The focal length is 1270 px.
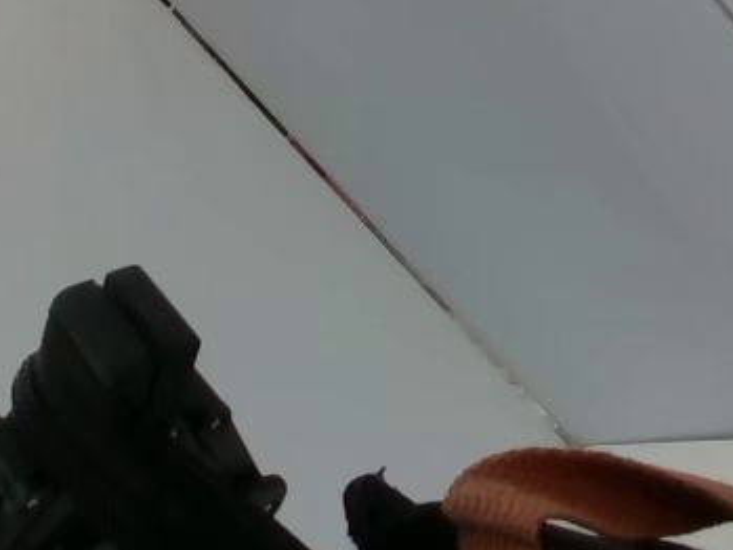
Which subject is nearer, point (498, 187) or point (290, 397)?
point (498, 187)

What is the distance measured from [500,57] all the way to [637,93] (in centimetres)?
8.3

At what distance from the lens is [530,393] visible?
2.971 ft

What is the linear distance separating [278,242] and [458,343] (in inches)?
5.90

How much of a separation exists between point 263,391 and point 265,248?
0.098 m

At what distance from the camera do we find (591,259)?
727 mm

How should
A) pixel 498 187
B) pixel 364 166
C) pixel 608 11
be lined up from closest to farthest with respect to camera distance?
pixel 608 11 → pixel 498 187 → pixel 364 166

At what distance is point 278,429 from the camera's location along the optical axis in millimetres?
859

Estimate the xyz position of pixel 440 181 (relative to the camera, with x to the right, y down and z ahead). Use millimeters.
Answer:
(45, -57, 783)

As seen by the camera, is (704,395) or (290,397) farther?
(290,397)

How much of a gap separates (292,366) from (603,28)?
36.7 centimetres

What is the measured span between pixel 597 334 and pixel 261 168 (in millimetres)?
257

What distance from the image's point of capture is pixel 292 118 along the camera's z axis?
85.9 centimetres

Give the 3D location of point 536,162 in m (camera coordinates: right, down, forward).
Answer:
(0.092, -0.061, 0.697)

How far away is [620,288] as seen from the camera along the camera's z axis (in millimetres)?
728

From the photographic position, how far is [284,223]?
87.6 centimetres

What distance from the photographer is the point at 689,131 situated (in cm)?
59.4

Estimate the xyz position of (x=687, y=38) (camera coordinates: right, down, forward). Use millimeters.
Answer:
(136, -100, 553)

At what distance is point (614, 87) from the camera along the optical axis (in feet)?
1.994

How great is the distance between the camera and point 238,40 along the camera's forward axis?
32.91 inches

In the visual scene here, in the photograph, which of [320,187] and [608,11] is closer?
[608,11]

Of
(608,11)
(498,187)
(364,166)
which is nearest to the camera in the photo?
(608,11)

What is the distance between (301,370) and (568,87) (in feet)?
1.044
